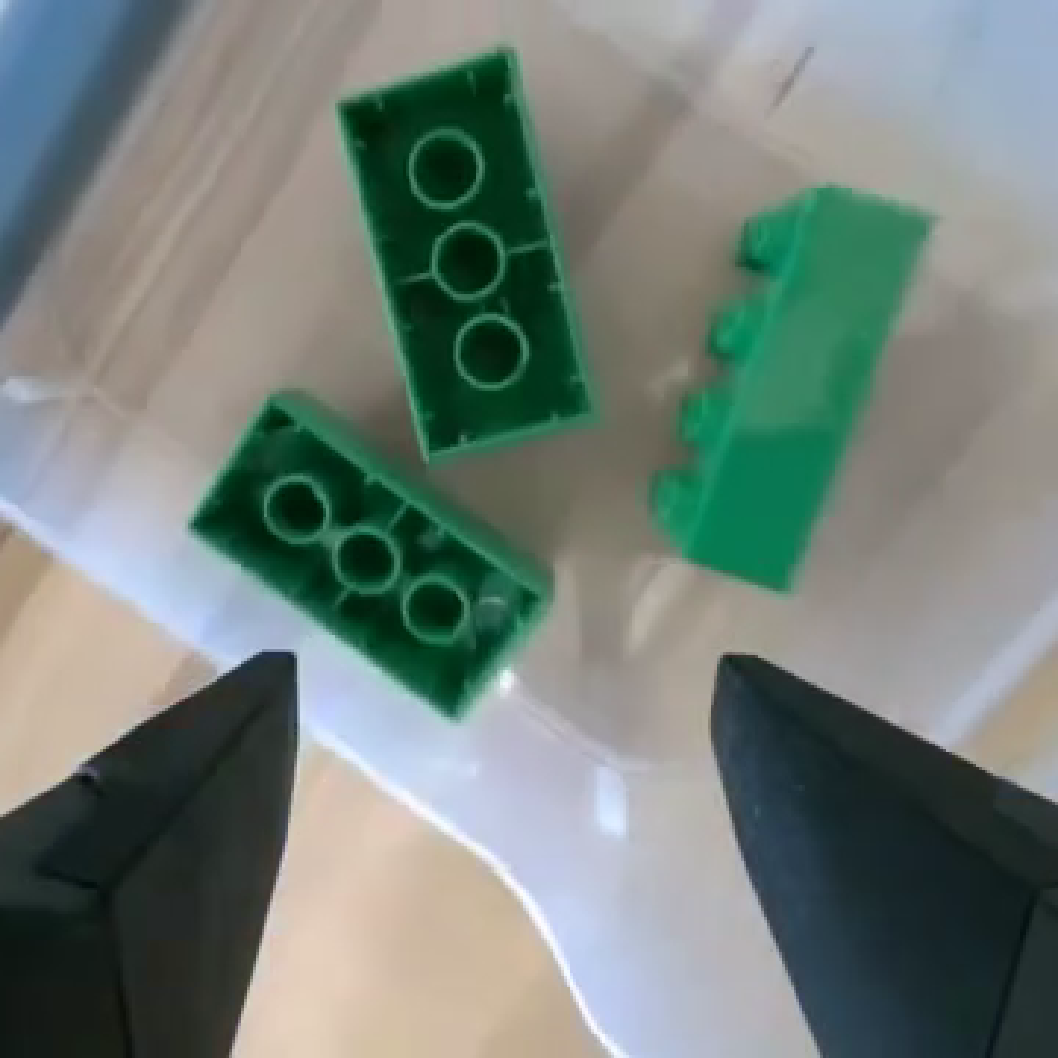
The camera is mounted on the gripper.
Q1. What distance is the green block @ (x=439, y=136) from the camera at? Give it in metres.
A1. 0.162

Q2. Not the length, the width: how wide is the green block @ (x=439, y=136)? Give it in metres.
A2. 0.031

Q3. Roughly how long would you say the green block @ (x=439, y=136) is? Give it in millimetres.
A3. 64

